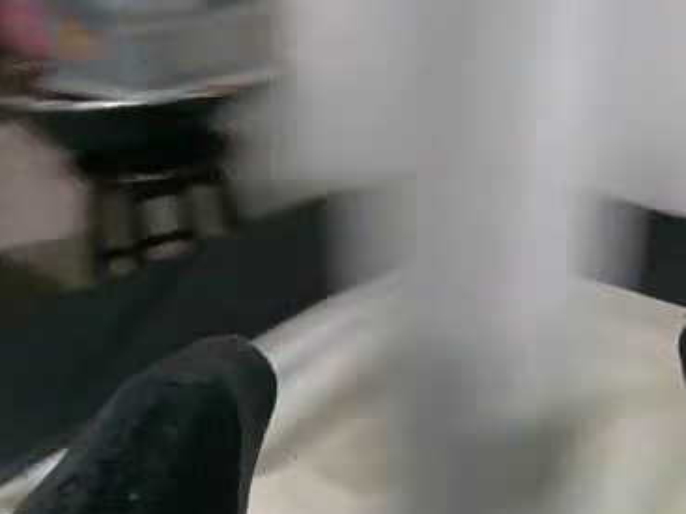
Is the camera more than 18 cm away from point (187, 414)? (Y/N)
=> N.
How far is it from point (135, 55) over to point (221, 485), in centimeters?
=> 93.5 cm.
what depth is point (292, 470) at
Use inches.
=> 16.7 in.
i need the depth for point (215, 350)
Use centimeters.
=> 9.5 cm.
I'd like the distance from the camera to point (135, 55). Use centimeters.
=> 94.6 cm.
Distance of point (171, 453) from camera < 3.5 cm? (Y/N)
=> N.
